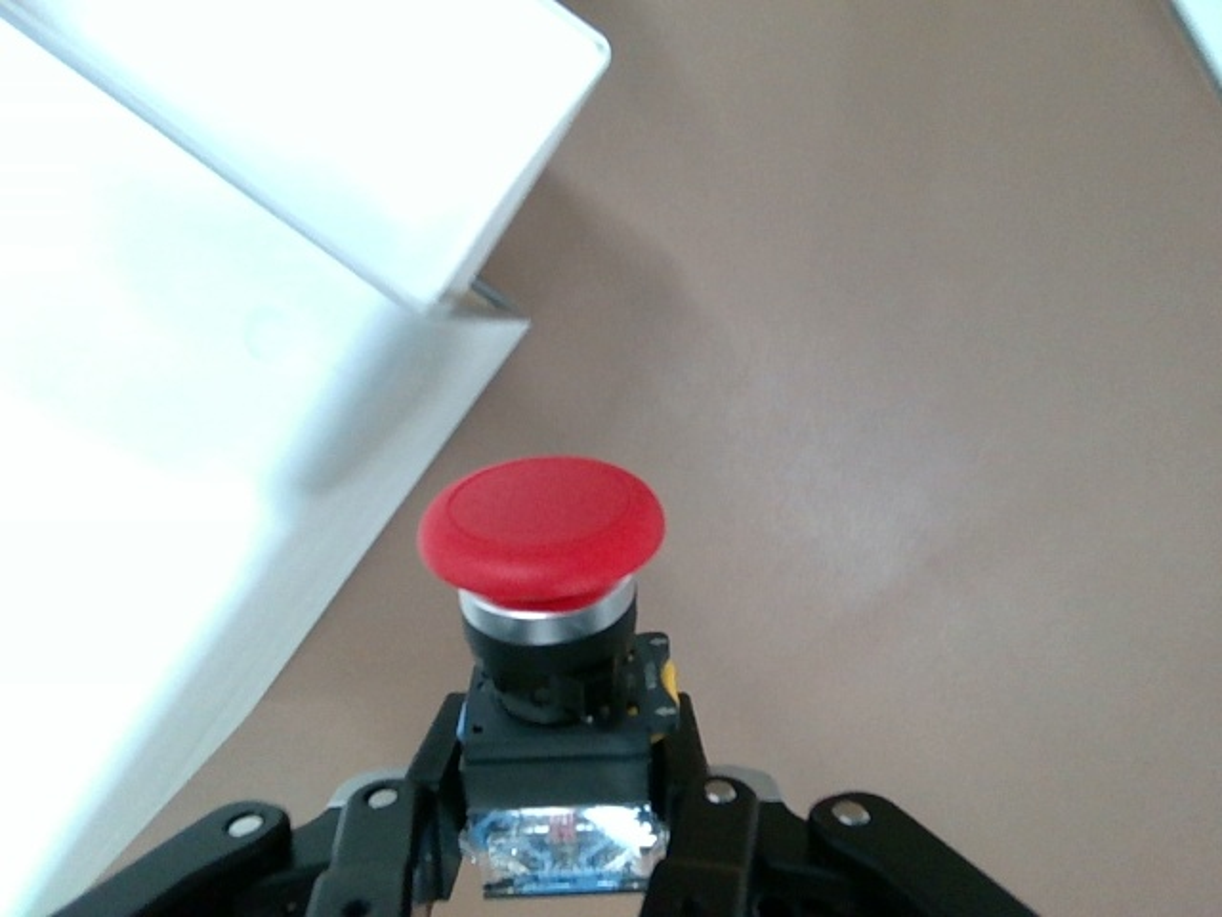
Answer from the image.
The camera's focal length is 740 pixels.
What's the red button's width, in cm? Leave out the unit.
4
